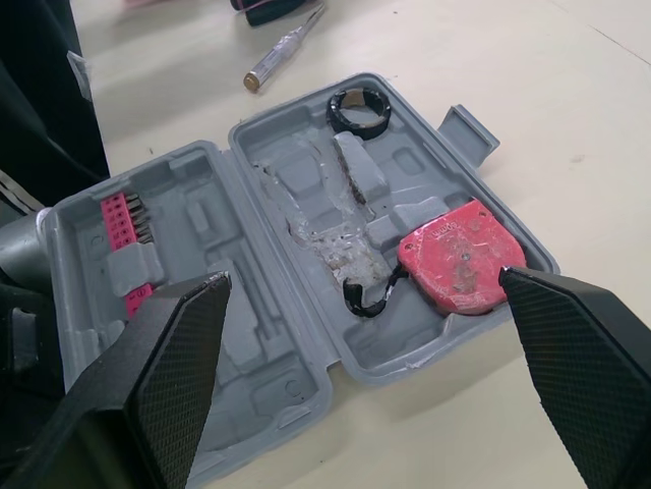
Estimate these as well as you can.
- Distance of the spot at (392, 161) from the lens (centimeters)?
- Approx. 26.6 cm.
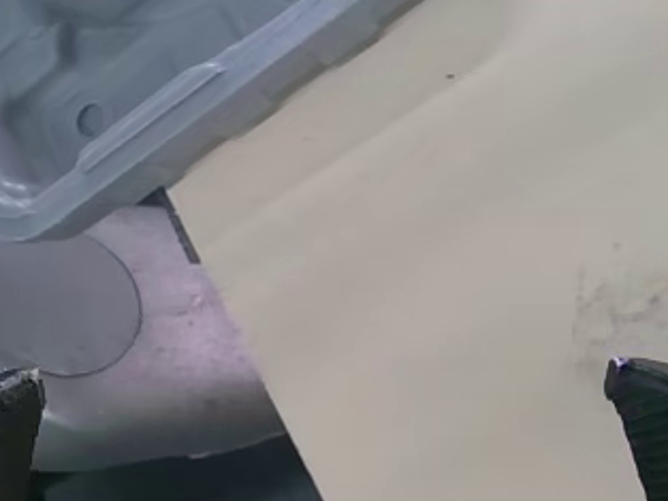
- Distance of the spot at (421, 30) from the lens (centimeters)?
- Approx. 17.1 cm.
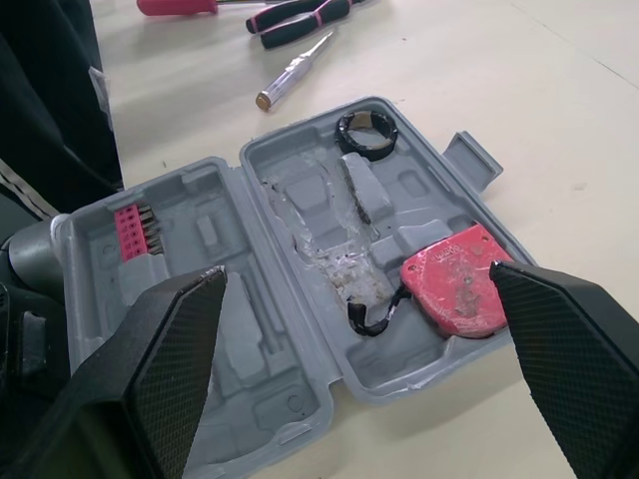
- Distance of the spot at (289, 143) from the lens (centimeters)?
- Approx. 29.6 cm.
